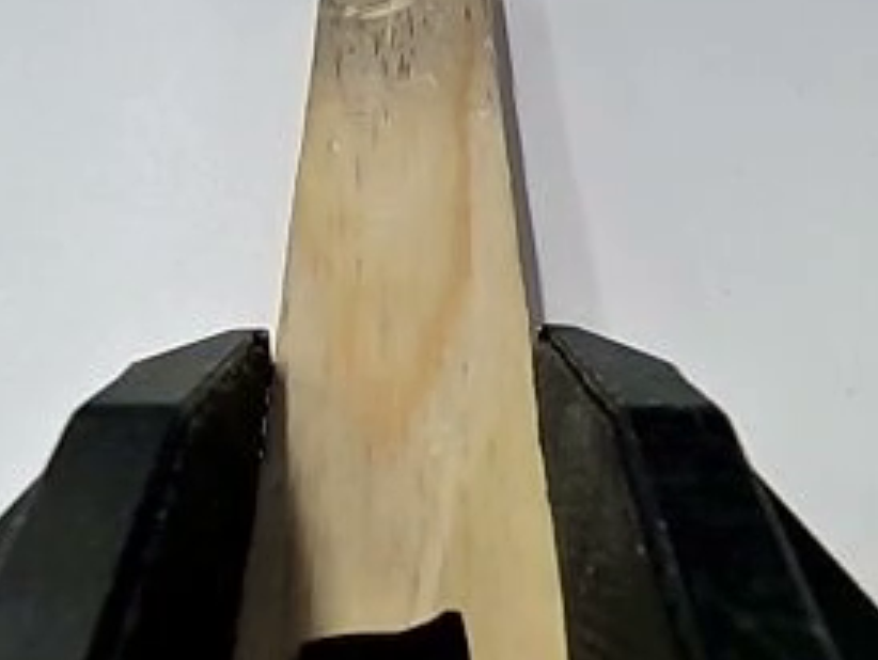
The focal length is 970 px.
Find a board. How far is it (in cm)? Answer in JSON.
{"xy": [405, 511], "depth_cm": 8.8}
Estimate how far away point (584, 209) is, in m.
0.121
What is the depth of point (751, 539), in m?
0.064
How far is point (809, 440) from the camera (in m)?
0.098
